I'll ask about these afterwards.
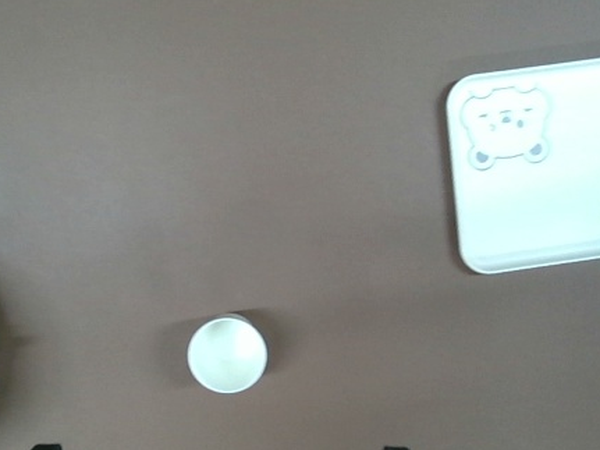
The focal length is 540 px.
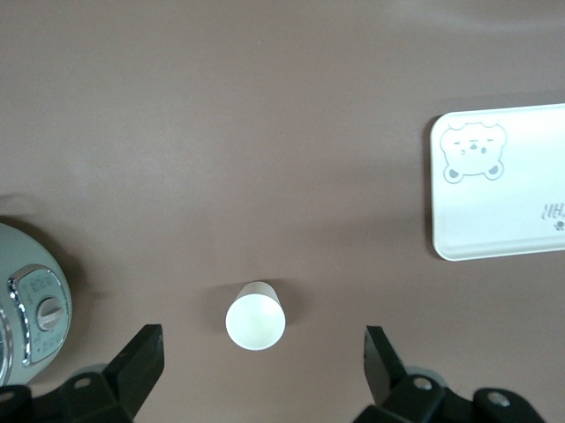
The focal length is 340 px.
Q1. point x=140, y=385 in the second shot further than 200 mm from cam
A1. Nope

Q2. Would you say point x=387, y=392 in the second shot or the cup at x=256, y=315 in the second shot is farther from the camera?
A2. Looks like the cup at x=256, y=315 in the second shot.

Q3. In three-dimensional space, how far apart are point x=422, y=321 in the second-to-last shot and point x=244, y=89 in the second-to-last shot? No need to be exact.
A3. ~332 mm

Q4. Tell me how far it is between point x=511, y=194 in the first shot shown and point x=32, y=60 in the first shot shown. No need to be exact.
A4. Straight line: 555 mm.

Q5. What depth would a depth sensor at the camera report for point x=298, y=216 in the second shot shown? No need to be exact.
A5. 512 mm, roughly.

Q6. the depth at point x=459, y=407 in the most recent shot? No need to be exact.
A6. 100 mm from the camera.

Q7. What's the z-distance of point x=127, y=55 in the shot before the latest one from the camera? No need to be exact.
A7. Roughly 594 mm from the viewpoint.

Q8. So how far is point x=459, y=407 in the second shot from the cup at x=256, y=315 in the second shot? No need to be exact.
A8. It comes to 363 mm.

